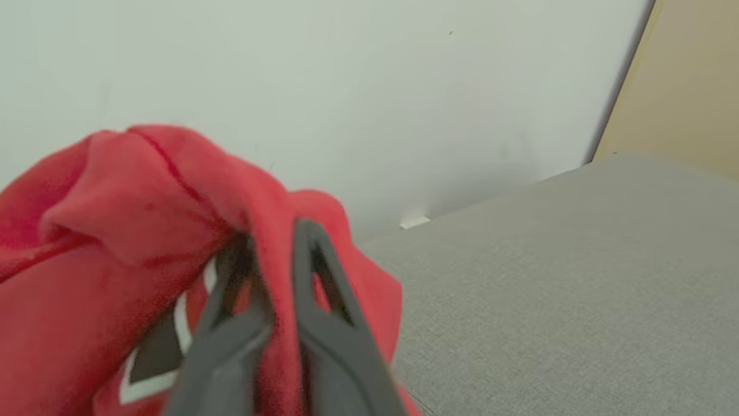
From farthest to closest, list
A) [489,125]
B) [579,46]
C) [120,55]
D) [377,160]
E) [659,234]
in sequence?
1. [579,46]
2. [489,125]
3. [377,160]
4. [659,234]
5. [120,55]

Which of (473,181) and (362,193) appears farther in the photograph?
(473,181)

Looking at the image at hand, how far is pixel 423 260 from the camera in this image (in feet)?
2.348

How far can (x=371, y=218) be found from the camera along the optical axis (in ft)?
3.792

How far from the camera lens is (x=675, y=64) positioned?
1651 mm

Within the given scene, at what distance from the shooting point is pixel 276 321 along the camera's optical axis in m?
0.086

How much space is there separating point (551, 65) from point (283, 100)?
2.775 feet

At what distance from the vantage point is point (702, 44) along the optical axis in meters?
1.599

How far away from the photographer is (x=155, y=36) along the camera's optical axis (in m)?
0.640

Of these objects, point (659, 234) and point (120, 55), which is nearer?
point (120, 55)

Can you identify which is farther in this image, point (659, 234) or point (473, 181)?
point (473, 181)

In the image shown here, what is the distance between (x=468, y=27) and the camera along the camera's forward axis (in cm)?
112.6

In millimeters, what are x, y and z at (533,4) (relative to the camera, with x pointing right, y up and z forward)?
(337, 427, 1270)

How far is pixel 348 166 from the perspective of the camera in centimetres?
102.7

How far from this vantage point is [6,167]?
0.562m

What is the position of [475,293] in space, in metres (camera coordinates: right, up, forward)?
(0.113, -0.094, 0.667)

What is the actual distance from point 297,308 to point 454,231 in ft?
2.378

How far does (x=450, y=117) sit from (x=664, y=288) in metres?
0.579

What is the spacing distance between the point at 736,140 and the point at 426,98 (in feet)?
3.109

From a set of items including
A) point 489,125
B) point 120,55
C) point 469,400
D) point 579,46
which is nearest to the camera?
point 469,400

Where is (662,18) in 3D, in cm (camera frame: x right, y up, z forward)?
(76.1, 50.0, 164.1)

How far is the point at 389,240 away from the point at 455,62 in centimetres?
51.0

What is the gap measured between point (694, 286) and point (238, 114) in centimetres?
60.7
